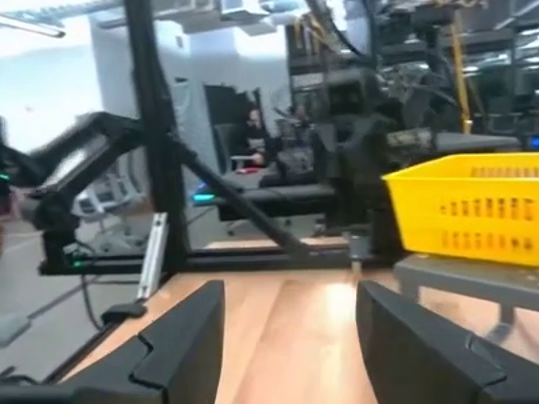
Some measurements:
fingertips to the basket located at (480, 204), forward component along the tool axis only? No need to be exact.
About 7 inches along the axis.
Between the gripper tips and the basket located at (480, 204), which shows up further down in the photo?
In the photo, the gripper tips appear further down.
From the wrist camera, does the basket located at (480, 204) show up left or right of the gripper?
Easy: right.
